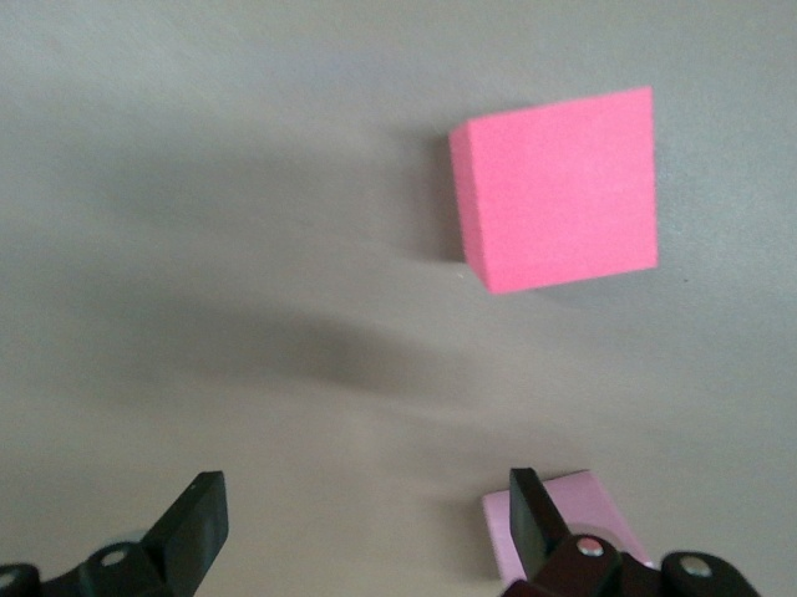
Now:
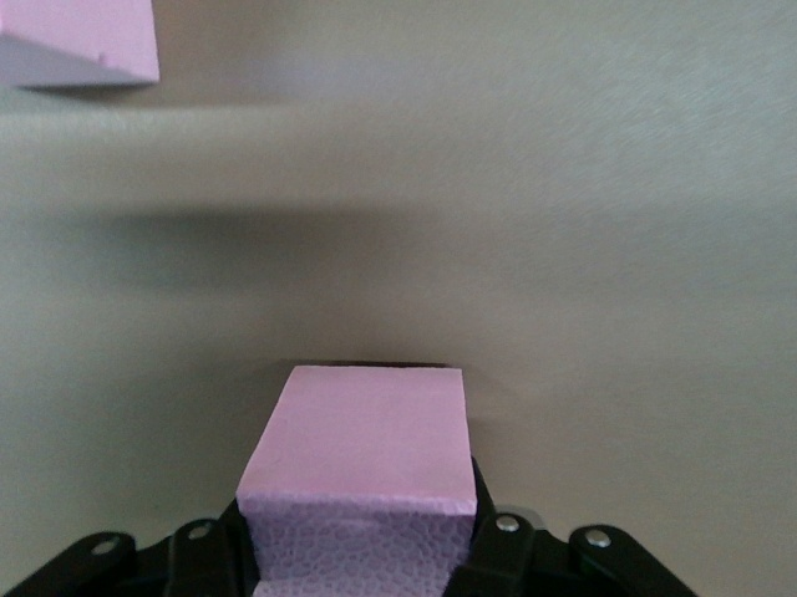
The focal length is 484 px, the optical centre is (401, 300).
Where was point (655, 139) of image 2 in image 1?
[60, 222]
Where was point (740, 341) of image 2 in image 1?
[115, 373]
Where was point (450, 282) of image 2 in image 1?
out of view
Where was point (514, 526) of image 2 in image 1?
on the gripper
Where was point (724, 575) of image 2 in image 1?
[107, 533]
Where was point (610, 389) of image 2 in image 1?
[29, 385]
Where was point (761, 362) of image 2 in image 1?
[129, 390]
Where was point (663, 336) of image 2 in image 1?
[65, 356]
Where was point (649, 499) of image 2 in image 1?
[56, 469]
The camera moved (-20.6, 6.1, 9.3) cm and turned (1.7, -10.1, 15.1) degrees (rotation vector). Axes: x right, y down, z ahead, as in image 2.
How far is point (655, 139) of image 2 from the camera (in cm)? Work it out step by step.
Match in image 1: (60, 222)
Lens distortion: small
Without the rotation = (60, 222) rotated by (-1.7, 10.1, -15.1) degrees = (169, 315)
Shift in x = 169 − 655 = -486 px
Pixels from centre = 169 − 401 = -232 px
Depth = (focal length × move right − pixels from centre × move ahead) ÷ shift = (484 × (-20.6) − (-232) × 9.3) ÷ (-486) = (-9970.4 − (-2157.6)) ÷ (-486) = -7812.8 ÷ (-486) = 16.1 cm
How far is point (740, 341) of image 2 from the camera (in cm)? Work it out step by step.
Match in image 1: (115, 373)
Lens distortion: small
Without the rotation = (115, 373) rotated by (-1.7, 10.1, -15.1) degrees = (246, 438)
Shift in x = 246 − 740 = -494 px
Pixels from centre = 246 − 401 = -155 px
Depth = (focal length × move right − pixels from centre × move ahead) ÷ shift = (484 × (-20.6) − (-155) × 9.3) ÷ (-494) = (-9970.4 − (-1441.5)) ÷ (-494) = -8528.9 ÷ (-494) = 17.3 cm
